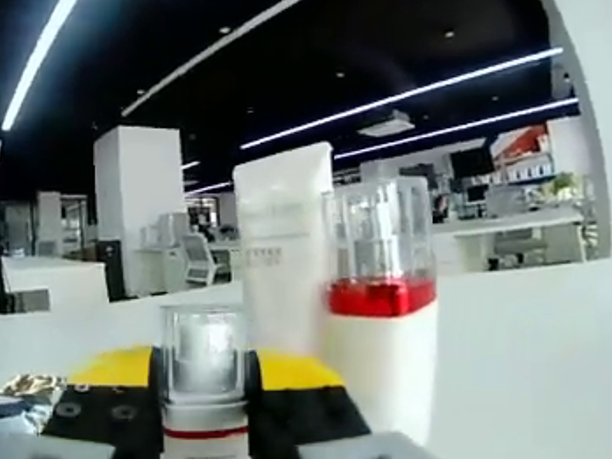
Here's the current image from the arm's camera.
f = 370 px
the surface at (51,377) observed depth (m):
0.32
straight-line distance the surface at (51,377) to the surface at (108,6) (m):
3.04
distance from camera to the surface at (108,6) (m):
2.26
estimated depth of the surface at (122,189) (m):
4.44
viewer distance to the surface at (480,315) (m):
0.48
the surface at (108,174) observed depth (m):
4.62
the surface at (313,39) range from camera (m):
3.28
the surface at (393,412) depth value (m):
0.12
